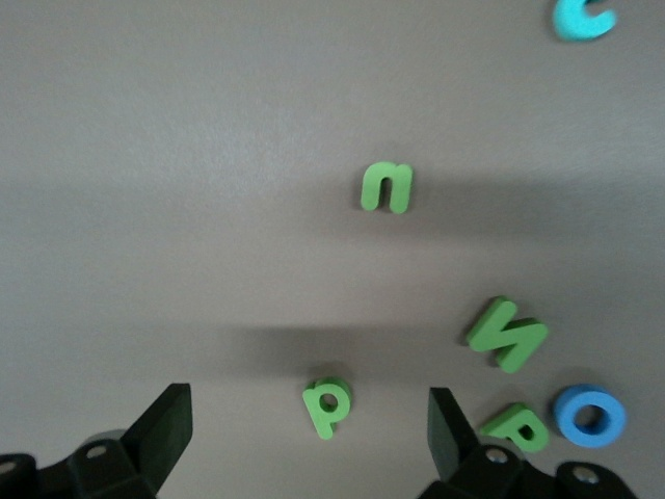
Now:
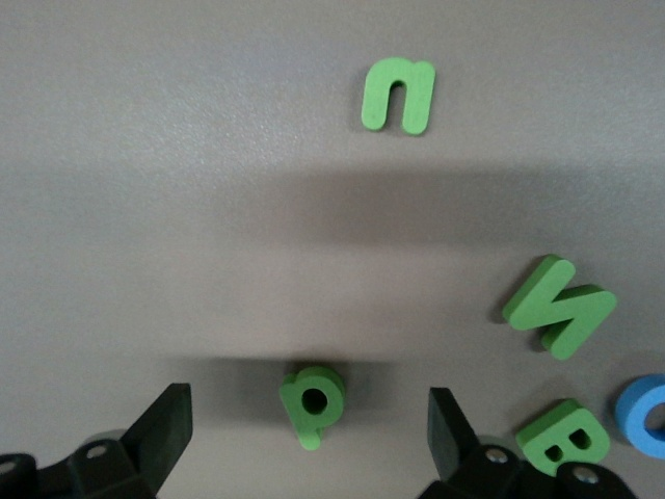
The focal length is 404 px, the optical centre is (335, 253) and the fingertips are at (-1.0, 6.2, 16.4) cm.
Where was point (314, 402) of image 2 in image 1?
[329, 403]
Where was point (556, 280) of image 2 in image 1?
[503, 315]
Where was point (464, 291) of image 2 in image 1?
[439, 322]
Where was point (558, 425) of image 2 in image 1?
[509, 422]
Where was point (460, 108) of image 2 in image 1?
[430, 196]
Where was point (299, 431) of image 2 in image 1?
[317, 424]
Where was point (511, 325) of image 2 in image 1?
[472, 348]
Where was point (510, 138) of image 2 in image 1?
[468, 216]
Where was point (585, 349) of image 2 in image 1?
[528, 365]
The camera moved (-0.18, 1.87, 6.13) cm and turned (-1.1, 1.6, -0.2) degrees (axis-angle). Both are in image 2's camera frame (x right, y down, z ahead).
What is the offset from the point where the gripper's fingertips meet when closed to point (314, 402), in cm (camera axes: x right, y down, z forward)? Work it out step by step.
Match in image 1: (329, 403)
Lens distortion: small
With the camera's turn undone = (329, 403) rotated by (1.1, -1.6, 0.2) degrees = (317, 394)
Shift in y = 394 - 402 = -8 px, too small to triangulate
Estimated depth ≈ 16.8 cm
Right of the camera = (x - centre x) * depth / focal length = (314 - 335) * 16.8 / 404 = -0.9 cm
Down from the camera = (y - centre y) * depth / focal length = (402 - 253) * 16.8 / 404 = 6.2 cm
From the fingertips = (right, down, depth) - fingertips = (-0.9, 6.2, 16.8) - (-1.0, 6.2, 16.4) = (0.1, 0.0, 0.4) cm
Would closing now pinch that exact spot? yes
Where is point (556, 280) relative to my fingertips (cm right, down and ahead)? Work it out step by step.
Match in image 1: (503, 315)
Lens distortion: small
With the camera's turn undone = (503, 315) rotated by (1.1, -1.6, 0.2) degrees = (489, 307)
Shift in x = 489 - 556 = -67 px
Pixels from centre = 489 - 335 = 154 px
Depth = (focal length * move right - pixels from centre * move ahead) / shift = (404 * (-0.18) - 154 * 6.13) / (-67) = (-72.72 - 944.02) / (-67) = -1016.74 / (-67) = 15.2 cm
Right of the camera = (x - centre x) * depth / focal length = (556 - 335) * 15.2 / 404 = 8.3 cm
Down from the camera = (y - centre y) * depth / focal length = (280 - 253) * 15.2 / 404 = 1.0 cm
From the fingertips = (right, down, depth) - fingertips = (8.3, 1.0, 15.2) - (-1.0, 6.2, 16.4) = (9.3, -5.2, -1.2) cm
Would closing now pinch that exact spot? no
